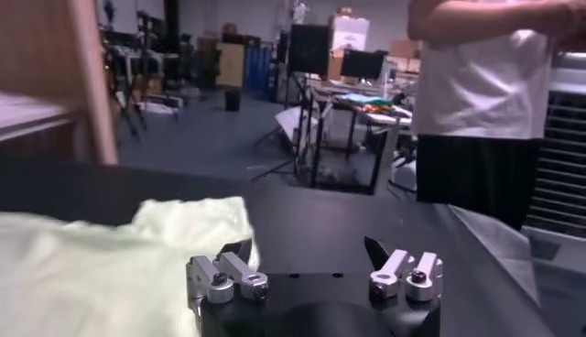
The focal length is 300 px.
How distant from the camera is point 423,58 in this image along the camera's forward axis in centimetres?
79.9

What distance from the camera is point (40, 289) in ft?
1.001

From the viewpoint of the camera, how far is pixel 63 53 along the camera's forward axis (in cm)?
131.0

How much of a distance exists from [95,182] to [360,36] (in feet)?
21.893

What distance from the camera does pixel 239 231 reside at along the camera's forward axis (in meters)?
0.452

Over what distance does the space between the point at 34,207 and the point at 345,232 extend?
1.597ft

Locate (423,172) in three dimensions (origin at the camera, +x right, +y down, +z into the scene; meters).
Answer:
(0.368, -0.003, 0.863)

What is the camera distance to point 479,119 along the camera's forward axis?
0.720 meters

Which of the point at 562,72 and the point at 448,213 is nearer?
the point at 448,213

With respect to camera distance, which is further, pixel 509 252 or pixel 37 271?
pixel 509 252

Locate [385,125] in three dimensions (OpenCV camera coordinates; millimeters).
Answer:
(435, -232, 1460)

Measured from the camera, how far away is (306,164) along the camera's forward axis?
8.833 feet

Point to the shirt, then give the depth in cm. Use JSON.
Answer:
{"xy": [102, 266], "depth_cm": 34.5}

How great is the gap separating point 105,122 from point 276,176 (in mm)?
1611

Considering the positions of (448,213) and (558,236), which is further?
(558,236)

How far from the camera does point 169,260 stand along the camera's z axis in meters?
0.371

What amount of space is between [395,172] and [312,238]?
240.1 centimetres

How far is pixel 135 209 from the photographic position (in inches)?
19.08
